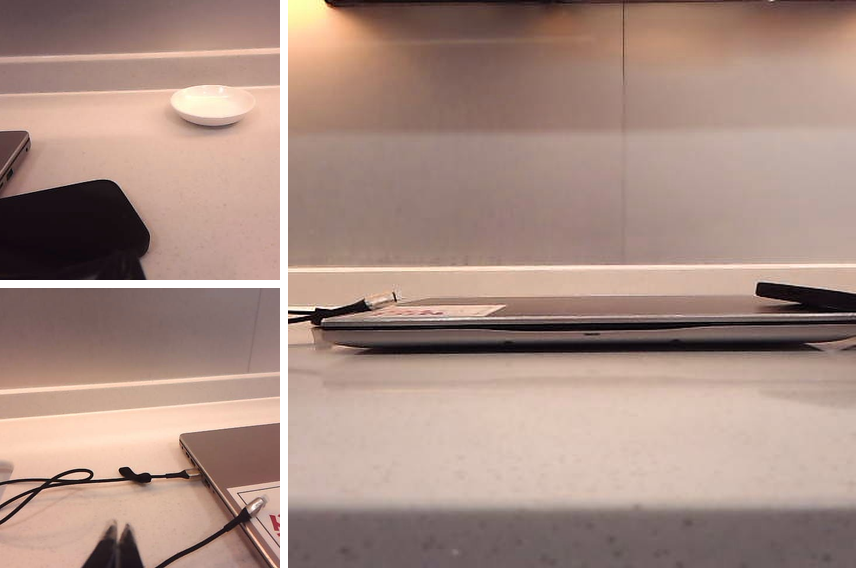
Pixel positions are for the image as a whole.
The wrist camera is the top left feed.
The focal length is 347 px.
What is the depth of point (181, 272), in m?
0.22
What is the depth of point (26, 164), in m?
0.34
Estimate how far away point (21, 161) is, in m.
0.34
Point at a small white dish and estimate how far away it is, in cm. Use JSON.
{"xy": [213, 104], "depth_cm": 44.7}
